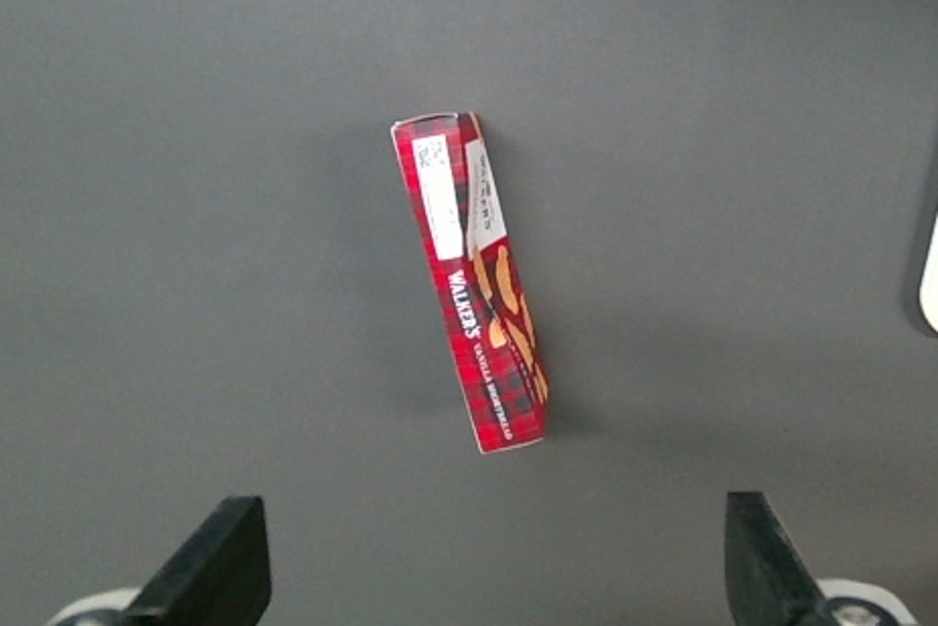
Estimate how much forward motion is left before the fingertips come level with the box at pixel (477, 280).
337mm

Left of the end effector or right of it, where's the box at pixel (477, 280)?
left

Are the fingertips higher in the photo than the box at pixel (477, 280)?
no

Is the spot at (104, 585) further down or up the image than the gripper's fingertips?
down

